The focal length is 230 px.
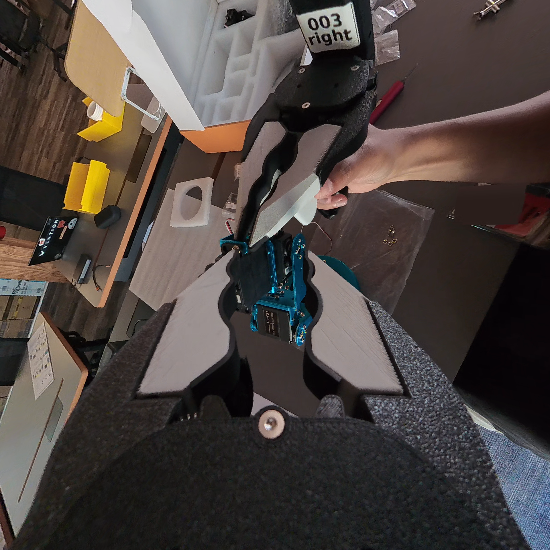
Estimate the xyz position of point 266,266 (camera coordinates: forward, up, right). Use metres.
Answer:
(0.176, 0.007, -0.007)

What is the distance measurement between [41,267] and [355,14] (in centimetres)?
282.6

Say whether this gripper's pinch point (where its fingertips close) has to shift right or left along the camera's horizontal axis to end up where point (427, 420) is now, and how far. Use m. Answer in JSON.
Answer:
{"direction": "right", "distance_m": 0.037}

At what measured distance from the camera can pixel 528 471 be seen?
100.1 centimetres

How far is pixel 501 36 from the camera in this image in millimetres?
343

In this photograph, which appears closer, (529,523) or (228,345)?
(228,345)

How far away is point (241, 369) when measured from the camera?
0.467m

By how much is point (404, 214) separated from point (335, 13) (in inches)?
11.48

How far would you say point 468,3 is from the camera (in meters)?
0.367

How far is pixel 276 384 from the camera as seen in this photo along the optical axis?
1.436ft

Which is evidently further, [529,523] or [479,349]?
[529,523]

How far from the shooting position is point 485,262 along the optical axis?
321mm

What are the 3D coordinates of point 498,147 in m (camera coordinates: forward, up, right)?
(0.226, 0.124, 0.219)

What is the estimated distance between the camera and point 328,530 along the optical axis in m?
0.038

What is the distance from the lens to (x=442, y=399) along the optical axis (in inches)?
2.37

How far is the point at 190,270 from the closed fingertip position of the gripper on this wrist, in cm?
46.7

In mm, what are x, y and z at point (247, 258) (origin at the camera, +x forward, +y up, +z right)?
(156, 11, -19)

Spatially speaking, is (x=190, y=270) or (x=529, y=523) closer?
(x=190, y=270)

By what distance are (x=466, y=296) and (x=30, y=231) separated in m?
4.860

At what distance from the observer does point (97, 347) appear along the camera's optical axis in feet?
5.524

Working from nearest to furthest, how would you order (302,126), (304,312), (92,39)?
(302,126) → (304,312) → (92,39)

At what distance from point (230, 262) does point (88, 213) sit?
171.7 centimetres

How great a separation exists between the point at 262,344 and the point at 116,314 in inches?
105.02

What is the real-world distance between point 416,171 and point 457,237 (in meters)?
0.164

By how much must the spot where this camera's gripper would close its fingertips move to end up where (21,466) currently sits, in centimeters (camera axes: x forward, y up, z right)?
(135.0, -126.4, -164.8)

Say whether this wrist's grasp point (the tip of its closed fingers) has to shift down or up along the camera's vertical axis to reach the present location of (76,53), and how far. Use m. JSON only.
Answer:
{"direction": "up", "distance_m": 0.800}

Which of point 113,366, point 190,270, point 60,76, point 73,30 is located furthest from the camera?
point 60,76
